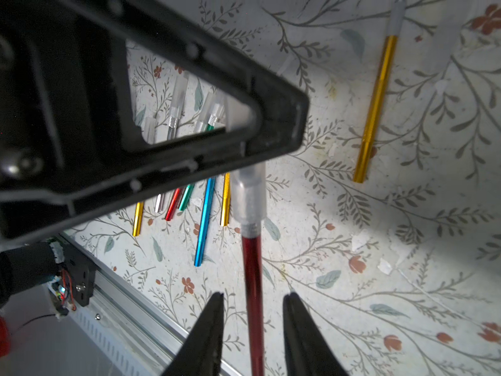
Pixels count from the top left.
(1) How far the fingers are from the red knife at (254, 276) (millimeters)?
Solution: 21 mm
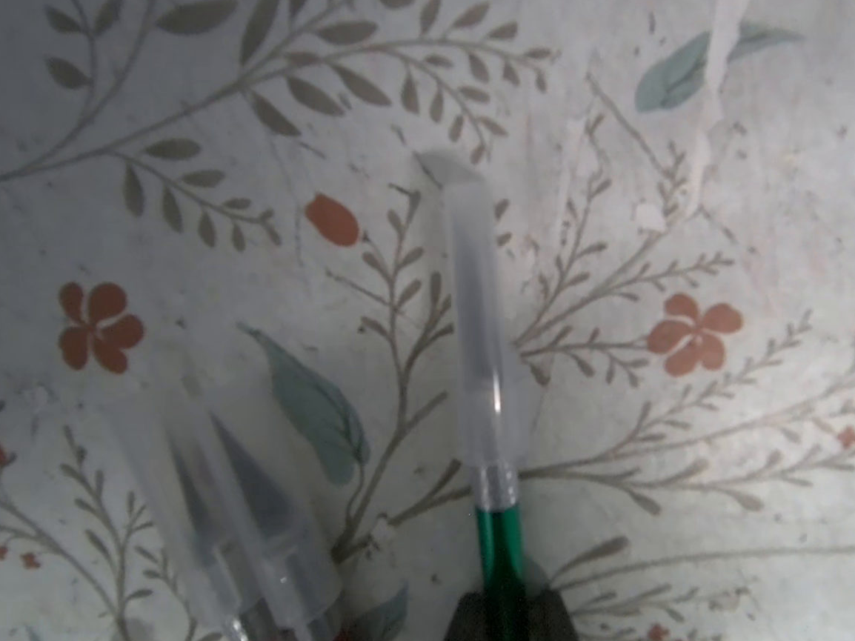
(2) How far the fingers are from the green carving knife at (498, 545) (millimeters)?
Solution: 20 mm
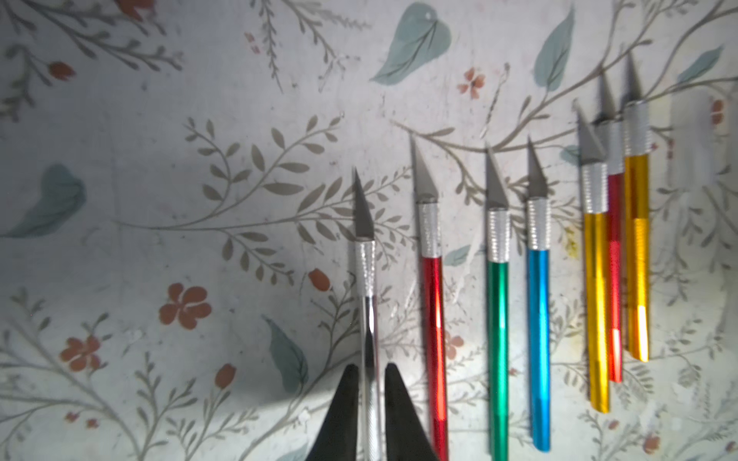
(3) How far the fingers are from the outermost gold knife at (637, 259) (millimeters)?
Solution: 132 mm
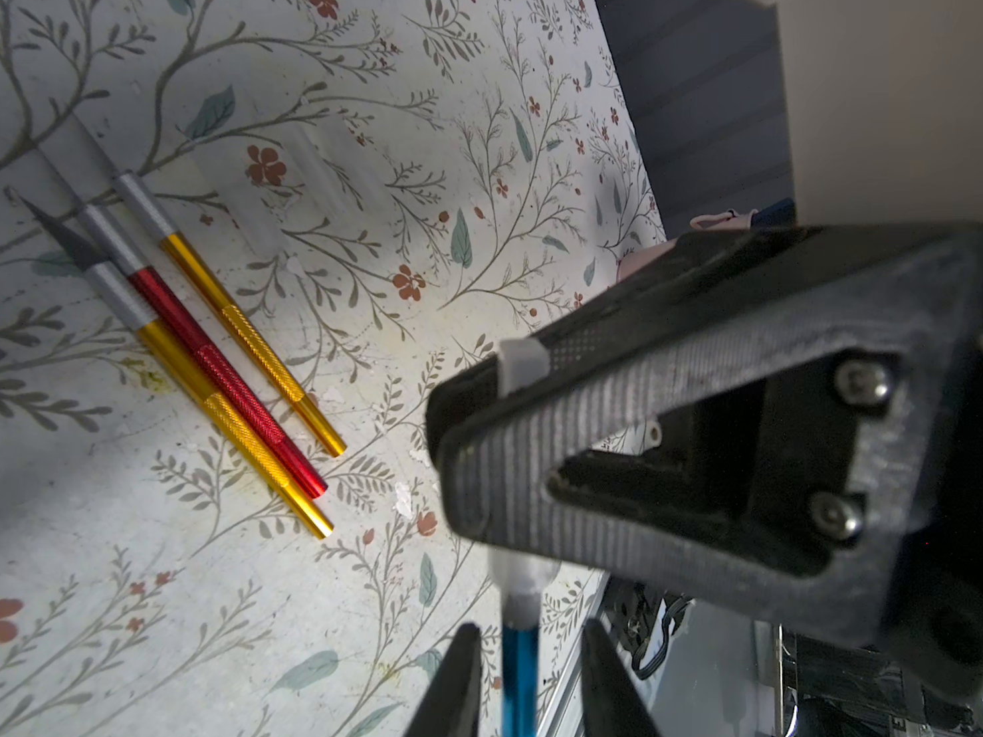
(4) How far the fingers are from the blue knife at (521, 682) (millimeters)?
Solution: 16 mm
